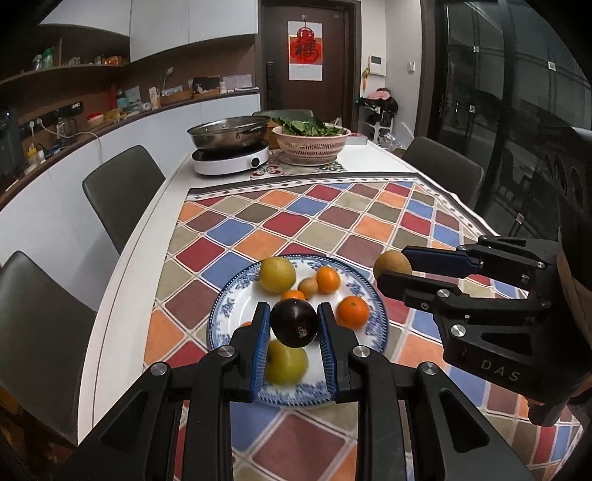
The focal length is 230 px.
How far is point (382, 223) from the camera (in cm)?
42.6
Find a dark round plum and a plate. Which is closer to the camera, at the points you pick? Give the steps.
Dark round plum: pixel (295, 321), depth ≈ 10.5 cm
Plate: pixel (235, 304), depth ≈ 27.8 cm
Comparison: 10.5 < 27.8
Answer: dark round plum
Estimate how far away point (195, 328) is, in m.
0.26
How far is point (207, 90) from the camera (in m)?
1.38
